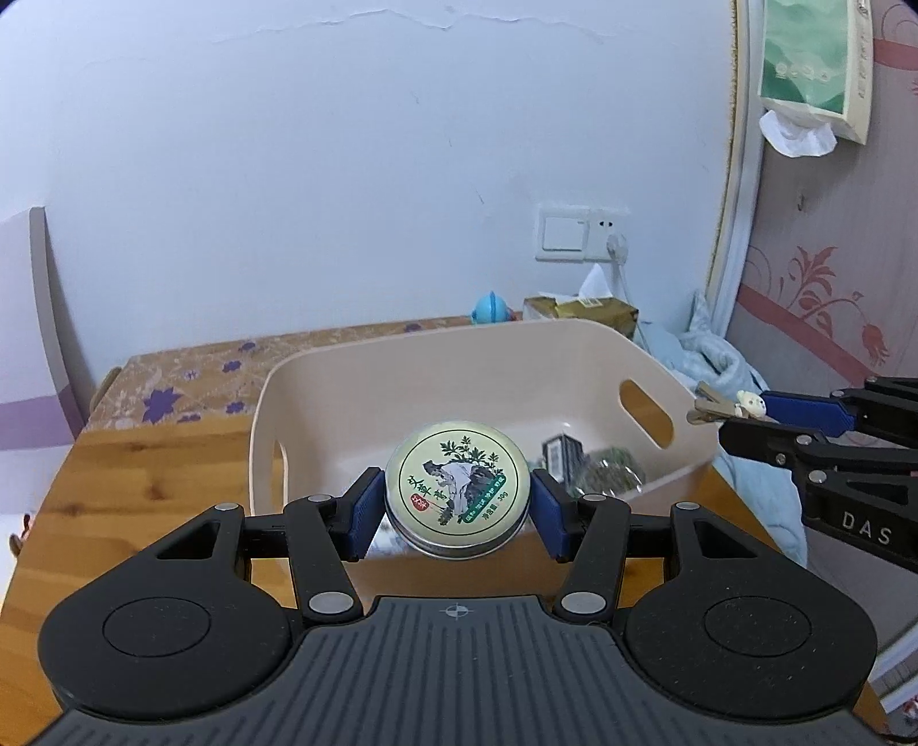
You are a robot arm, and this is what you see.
Query: Which is farther away in this picture, the round balm tin at (457, 482) or the beige plastic tub at (336, 407)?
Result: the beige plastic tub
Query: Does the round balm tin at (457, 482) stretch wider than 20 mm? (yes/no)
Result: yes
